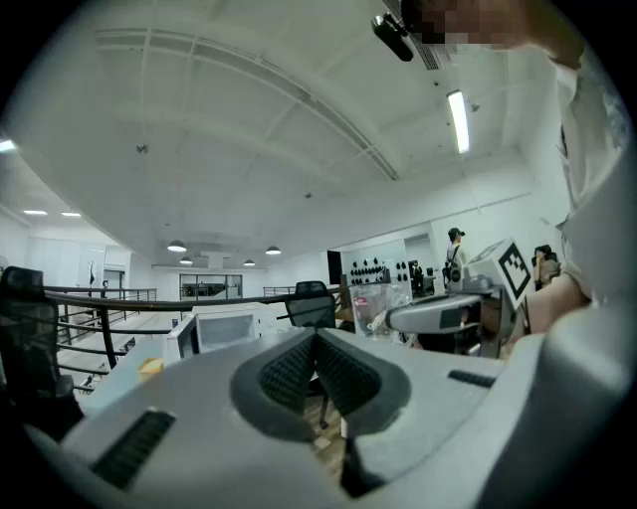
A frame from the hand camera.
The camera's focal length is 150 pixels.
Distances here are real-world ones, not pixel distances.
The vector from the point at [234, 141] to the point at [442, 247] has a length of 451 cm.
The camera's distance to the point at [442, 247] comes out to 265 cm.
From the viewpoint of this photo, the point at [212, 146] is 208 cm away.
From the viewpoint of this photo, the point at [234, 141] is 203 cm away.
